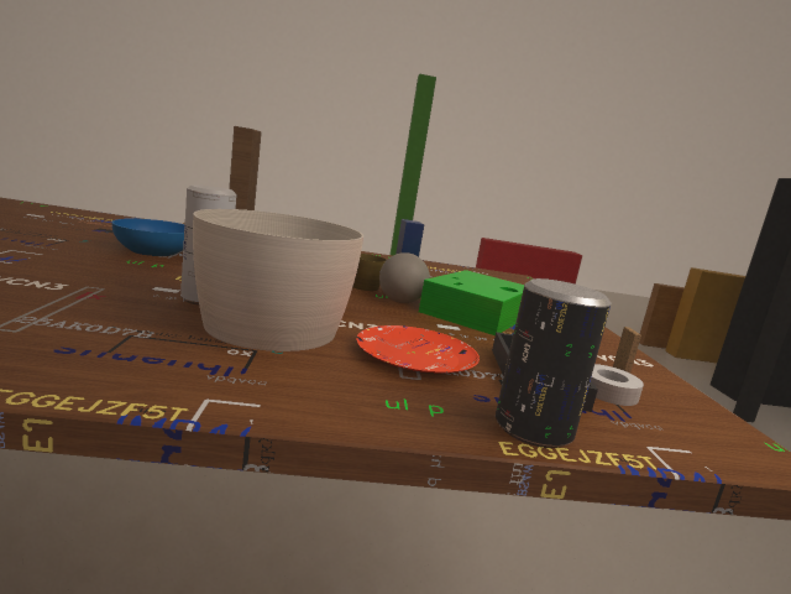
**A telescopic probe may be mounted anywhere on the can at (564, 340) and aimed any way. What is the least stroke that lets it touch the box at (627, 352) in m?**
about 0.175 m

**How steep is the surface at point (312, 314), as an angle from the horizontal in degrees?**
about 80°

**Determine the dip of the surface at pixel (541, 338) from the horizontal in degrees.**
about 90°

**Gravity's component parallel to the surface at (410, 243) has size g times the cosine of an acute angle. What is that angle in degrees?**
about 0°

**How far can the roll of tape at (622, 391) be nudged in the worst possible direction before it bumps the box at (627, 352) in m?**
about 0.023 m

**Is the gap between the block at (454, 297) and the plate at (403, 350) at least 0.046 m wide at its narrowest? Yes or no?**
yes

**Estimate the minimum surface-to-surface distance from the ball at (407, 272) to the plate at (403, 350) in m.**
about 0.117 m

